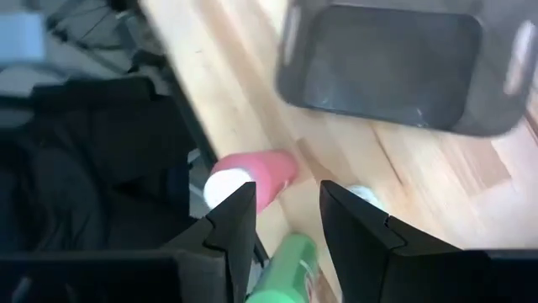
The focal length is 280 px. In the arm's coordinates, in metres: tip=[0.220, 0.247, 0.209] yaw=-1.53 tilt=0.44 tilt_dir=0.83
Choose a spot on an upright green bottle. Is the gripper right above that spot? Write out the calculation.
Upright green bottle: pixel (290, 265)
Spot straight below the gripper: (336, 157)
Gap right in the image ~ -0.032 m
Gap up in the image ~ -0.093 m
Image right, in the arm's axes = (cos(yaw), sin(yaw)) = (cos(-1.53), sin(-1.53)) = (0.041, -0.999)
Image up, in the arm's axes = (-sin(yaw), cos(yaw)) = (0.999, 0.041)
Move = gap right * image right + gap up * image up = -0.032 * (0.041, -0.999) + (-0.093) * (0.999, 0.041) = (-0.094, 0.028) m
Target = tip + move = (0.220, 0.247) + (-0.094, 0.028) = (0.126, 0.275) m
Distance to move = sqrt((-0.094)**2 + 0.028**2) = 0.098 m
Lined up (within 0.02 m)? 0.098 >= 0.02, so no
